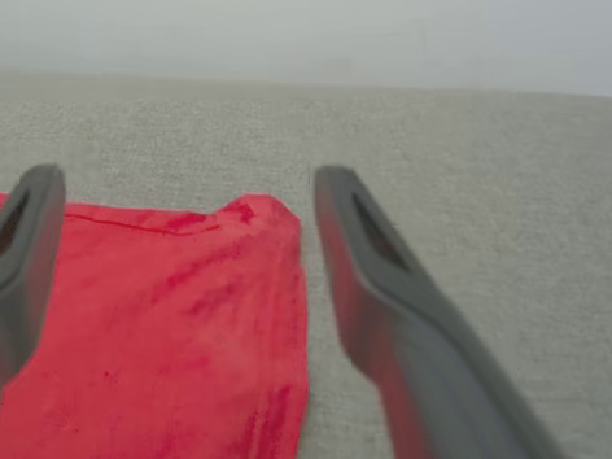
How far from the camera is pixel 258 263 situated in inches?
11.05

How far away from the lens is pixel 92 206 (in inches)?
12.04

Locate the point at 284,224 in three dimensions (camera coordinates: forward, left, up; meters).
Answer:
(0.300, 0.011, 0.003)

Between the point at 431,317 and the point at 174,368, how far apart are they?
181mm

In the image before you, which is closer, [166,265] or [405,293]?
[405,293]

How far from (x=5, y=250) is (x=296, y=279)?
0.686 ft

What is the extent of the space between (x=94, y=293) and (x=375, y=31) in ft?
1.314

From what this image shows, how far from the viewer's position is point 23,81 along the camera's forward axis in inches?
16.68

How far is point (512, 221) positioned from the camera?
340 millimetres

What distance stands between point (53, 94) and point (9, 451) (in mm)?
267

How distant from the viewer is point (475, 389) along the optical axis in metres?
0.075

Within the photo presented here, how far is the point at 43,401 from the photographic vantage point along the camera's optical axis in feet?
0.764

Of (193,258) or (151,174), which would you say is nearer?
(193,258)

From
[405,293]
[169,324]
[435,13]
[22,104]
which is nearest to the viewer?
[405,293]

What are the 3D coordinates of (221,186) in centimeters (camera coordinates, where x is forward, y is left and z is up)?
(33.5, 4.5, 2.3)

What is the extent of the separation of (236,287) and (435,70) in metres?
0.398

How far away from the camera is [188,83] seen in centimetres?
43.4

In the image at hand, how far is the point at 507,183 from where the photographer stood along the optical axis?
364 millimetres

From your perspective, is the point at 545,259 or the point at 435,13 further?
the point at 435,13

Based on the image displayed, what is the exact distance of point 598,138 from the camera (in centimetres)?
41.5

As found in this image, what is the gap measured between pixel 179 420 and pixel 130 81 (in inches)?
10.96

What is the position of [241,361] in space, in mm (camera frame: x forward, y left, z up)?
(251, 26, -50)

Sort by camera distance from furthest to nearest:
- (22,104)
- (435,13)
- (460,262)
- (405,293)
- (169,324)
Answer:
1. (435,13)
2. (22,104)
3. (460,262)
4. (169,324)
5. (405,293)
